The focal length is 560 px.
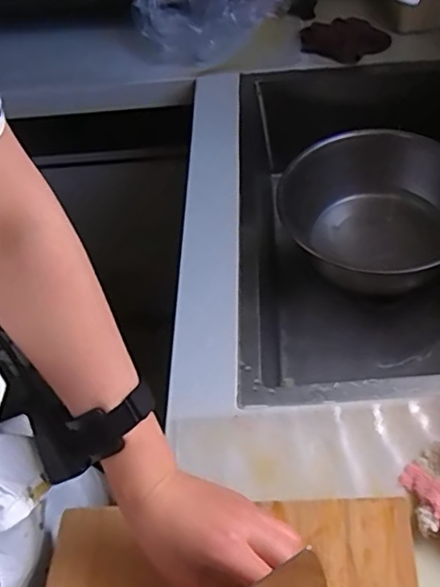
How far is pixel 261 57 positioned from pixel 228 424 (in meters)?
0.67

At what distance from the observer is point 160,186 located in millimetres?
1054

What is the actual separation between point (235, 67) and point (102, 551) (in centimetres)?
76.2

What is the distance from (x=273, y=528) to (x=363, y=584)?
9.6 centimetres

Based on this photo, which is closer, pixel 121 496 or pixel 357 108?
pixel 121 496

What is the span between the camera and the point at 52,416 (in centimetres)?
45.3

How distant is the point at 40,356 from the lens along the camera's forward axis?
0.40 m

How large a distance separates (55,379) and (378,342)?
20.94 inches

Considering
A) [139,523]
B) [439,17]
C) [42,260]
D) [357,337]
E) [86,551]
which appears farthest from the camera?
[439,17]

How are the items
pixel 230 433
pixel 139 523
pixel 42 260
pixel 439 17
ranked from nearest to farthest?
pixel 42 260
pixel 139 523
pixel 230 433
pixel 439 17

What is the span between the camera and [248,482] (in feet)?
1.65

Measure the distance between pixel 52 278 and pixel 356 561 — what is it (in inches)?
12.53

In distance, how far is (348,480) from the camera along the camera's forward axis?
1.616 feet

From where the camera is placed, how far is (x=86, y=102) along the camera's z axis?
3.443 feet

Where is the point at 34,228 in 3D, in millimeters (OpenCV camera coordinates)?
(-112, -40, 365)

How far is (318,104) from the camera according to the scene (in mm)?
979

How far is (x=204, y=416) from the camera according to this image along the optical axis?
0.56m

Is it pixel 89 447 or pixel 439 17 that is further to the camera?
pixel 439 17

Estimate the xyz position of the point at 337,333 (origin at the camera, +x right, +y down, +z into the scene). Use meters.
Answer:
(0.178, 0.060, 0.829)

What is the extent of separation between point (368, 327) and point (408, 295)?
0.08 meters

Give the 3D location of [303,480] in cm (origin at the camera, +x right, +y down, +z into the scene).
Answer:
(7.6, 16.8, 49.6)

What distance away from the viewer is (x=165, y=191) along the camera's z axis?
41.52 inches

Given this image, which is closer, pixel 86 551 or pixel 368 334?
pixel 86 551
